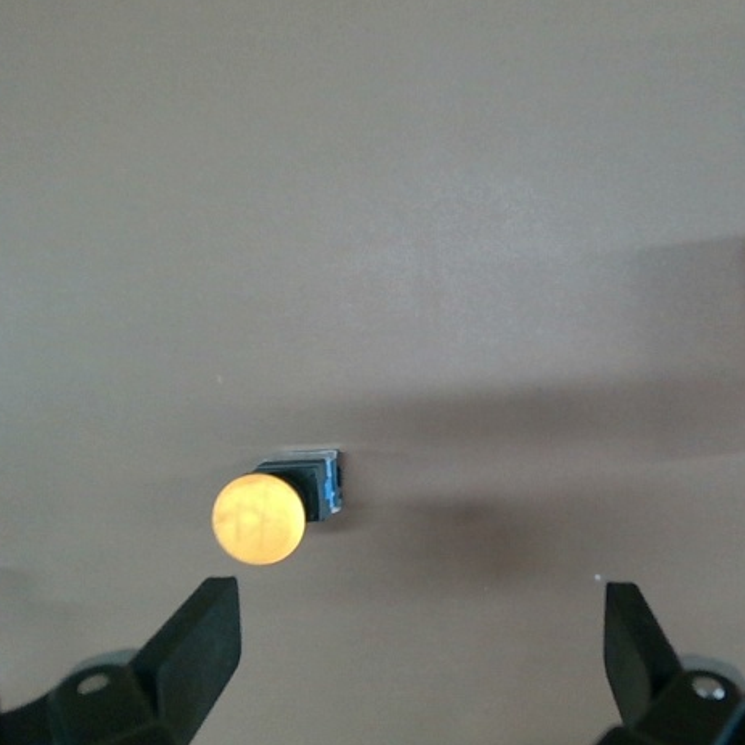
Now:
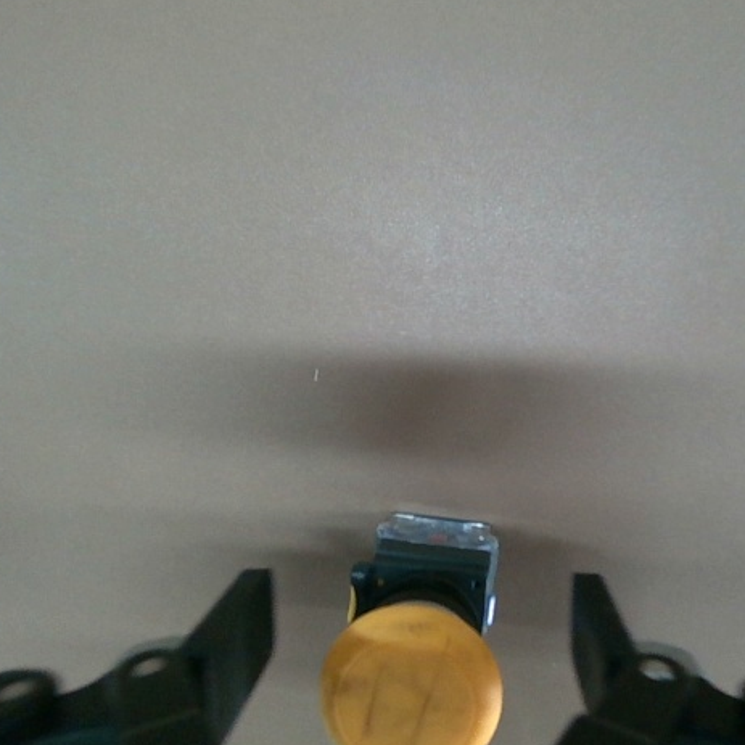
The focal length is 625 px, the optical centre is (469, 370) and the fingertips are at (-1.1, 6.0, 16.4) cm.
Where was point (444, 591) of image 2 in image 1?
[287, 476]
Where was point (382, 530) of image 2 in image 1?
[267, 458]
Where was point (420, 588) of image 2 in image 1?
[270, 474]
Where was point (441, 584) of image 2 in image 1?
[287, 474]
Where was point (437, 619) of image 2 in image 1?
[264, 478]
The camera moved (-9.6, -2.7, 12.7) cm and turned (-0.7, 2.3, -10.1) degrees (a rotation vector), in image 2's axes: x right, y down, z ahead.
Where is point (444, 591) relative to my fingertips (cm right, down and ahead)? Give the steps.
Match in image 1: (287, 476)
Lens distortion: small
With the camera's turn undone = (287, 476) rotated by (0.7, -2.3, 10.1) degrees = (245, 433)
Shift in x = 245 - 444 = -199 px
Pixels from centre = 245 - 469 = -224 px
Depth = (focal length · move right - pixels from centre · move ahead) / shift = (625 · (-9.6) - (-224) · 12.7) / (-199) = (-6000 - (-2844.8)) / (-199) = -3155.2 / (-199) = 15.9 cm
Right of the camera = (x - centre x) · depth / focal length = (444 - 469) · 15.9 / 625 = -0.6 cm
Down from the camera = (y - centre y) · depth / focal length = (591 - 370) · 15.9 / 625 = 5.6 cm
Offset = (right, down, depth) - fingertips = (-0.6, 5.6, 15.9) - (-1.1, 6.0, 16.4) = (0.5, -0.4, -0.5) cm
Would the fingertips close on that exact spot? yes
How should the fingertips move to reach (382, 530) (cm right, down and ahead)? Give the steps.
Match in image 1: (267, 458)
Lens distortion: small
With the camera's turn undone = (267, 458) rotated by (0.7, -2.3, 10.1) degrees = (227, 412)
Shift in x = 227 - 382 = -155 px
Pixels from centre = 227 - 469 = -242 px
Depth = (focal length · move right - pixels from centre · move ahead) / shift = (625 · (-9.6) - (-242) · 12.7) / (-155) = (-6000 - (-3073.4)) / (-155) = -2926.6 / (-155) = 18.9 cm
Right of the camera = (x - centre x) · depth / focal length = (382 - 469) · 18.9 / 625 = -2.6 cm
Down from the camera = (y - centre y) · depth / focal length = (530 - 370) · 18.9 / 625 = 4.8 cm
Offset = (right, down, depth) - fingertips = (-2.6, 4.8, 18.9) - (-1.1, 6.0, 16.4) = (-1.5, -1.2, 2.5) cm
Would the fingertips close on that exact spot? no
